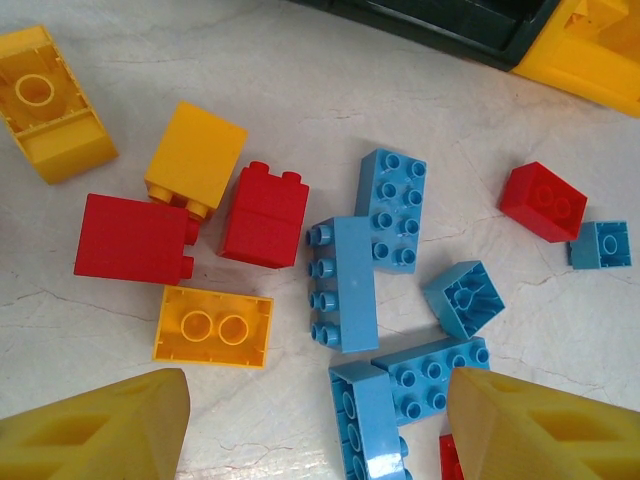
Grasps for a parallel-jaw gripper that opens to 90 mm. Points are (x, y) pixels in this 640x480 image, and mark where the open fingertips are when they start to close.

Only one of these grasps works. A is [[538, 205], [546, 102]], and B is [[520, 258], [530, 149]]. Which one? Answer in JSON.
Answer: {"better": "B", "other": "finger_hits_object"}

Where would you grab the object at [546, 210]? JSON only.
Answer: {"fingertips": [[518, 253], [548, 164]]}

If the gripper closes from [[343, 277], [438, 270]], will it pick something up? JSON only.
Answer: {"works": false, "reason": "finger_hits_object"}

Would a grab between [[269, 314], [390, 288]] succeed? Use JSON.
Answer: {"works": true}

